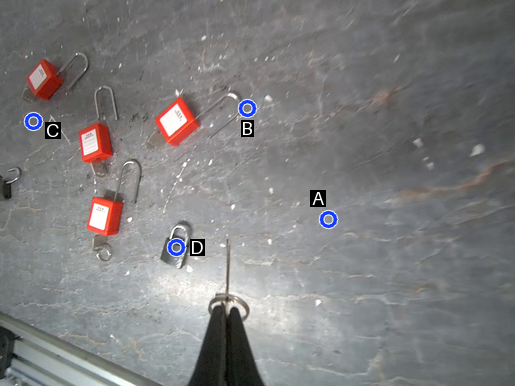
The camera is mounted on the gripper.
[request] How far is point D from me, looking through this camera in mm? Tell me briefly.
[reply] Depth: 266 mm.
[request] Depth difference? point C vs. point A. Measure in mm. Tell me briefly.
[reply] by 72 mm
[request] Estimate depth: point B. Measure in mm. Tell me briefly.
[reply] Approximately 273 mm.
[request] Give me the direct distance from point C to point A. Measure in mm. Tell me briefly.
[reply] Somewhere around 496 mm.
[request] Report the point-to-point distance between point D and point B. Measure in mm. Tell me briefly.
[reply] Roughly 187 mm.
